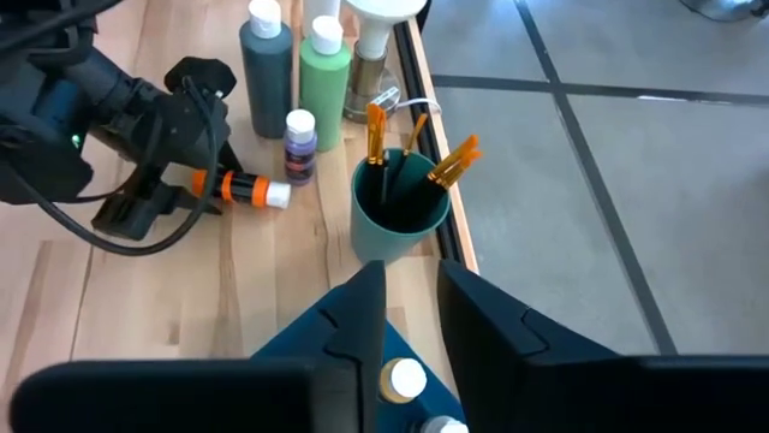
Prompt: Would you mind estimating how wide the small purple bottle at (300, 120) is? (Unit: m) A rough figure will do. Leave out the unit.
Response: 0.03

